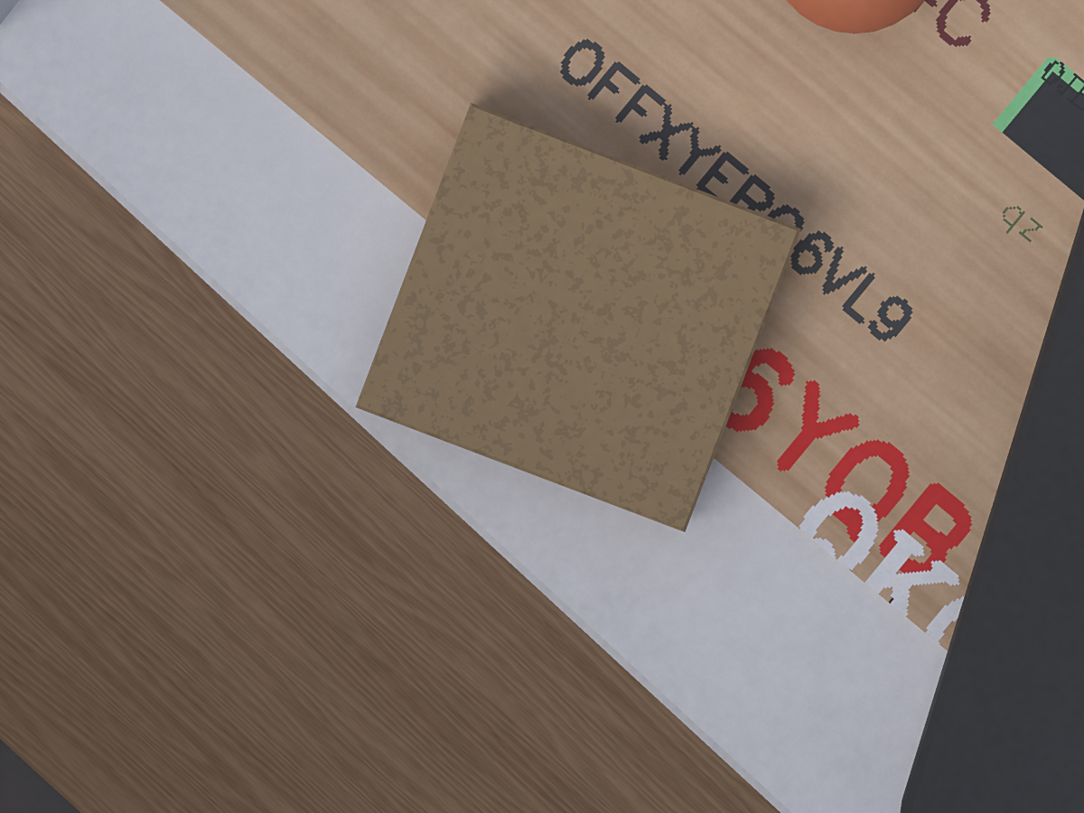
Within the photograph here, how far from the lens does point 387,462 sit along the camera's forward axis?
1.877 metres

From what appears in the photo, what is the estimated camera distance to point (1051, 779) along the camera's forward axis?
1031mm

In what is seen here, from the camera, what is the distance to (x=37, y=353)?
187.2 cm

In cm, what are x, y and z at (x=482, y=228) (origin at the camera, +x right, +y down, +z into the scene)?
(-1.4, -4.3, 100.9)

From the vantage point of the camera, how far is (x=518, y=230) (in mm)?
1009

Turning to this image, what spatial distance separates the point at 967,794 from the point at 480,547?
0.859m

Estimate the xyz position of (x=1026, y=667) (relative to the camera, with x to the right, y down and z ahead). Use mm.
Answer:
(120, 65, 1030)

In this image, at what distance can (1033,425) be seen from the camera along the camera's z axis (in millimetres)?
1028

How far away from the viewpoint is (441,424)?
1.010 meters

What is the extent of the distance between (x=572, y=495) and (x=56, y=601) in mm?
871

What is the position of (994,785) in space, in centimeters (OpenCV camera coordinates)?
(11.2, 9.4, 103.1)

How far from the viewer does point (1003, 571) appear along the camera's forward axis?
3.378 ft

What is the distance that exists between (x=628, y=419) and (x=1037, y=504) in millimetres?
105

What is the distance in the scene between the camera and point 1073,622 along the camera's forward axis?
1.030m

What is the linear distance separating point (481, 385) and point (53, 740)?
0.905 metres

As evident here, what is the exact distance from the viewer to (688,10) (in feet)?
3.390

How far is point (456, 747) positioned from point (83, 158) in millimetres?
879
